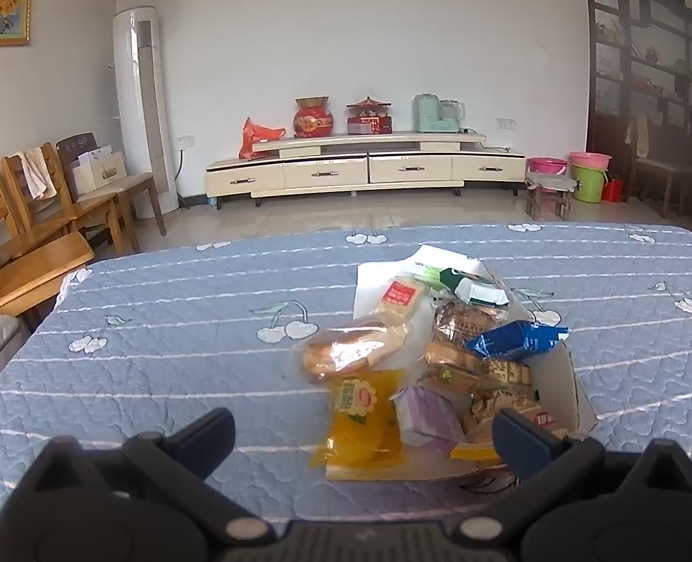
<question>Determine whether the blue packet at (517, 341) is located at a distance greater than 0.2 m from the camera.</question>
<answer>Yes</answer>
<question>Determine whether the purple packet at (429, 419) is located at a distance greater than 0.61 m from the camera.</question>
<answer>No</answer>
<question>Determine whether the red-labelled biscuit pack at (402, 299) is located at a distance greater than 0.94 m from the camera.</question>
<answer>No</answer>
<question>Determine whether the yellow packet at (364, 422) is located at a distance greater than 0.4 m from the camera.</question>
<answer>No</answer>
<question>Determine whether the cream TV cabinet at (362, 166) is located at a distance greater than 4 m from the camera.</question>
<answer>No</answer>
